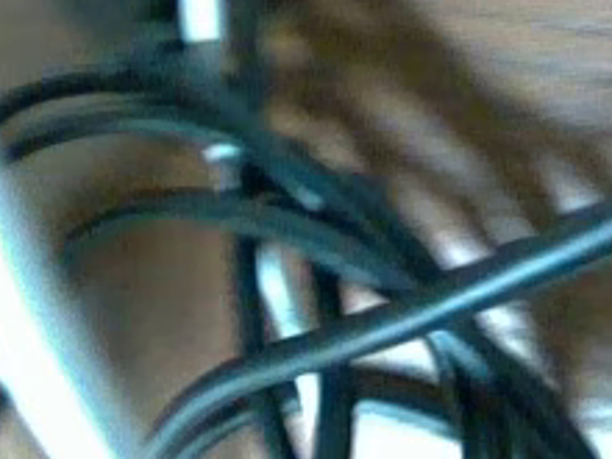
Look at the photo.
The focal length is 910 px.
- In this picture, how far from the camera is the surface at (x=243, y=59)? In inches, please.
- The distance between the lens and the surface at (x=243, y=59) is 5.1 in.
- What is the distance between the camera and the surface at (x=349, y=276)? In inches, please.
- The range from the camera to the surface at (x=349, y=276) is 4.6 in.
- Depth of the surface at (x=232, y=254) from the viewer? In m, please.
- The surface at (x=232, y=254) appears at a camera distance of 0.143 m.
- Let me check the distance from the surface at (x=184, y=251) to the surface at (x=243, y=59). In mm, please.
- From the surface at (x=184, y=251) to the surface at (x=243, y=59) it is 35 mm.
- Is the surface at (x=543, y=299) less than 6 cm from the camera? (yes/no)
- No.
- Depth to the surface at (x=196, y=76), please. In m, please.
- Relative to the camera, the surface at (x=196, y=76) sits at a depth of 0.128 m.
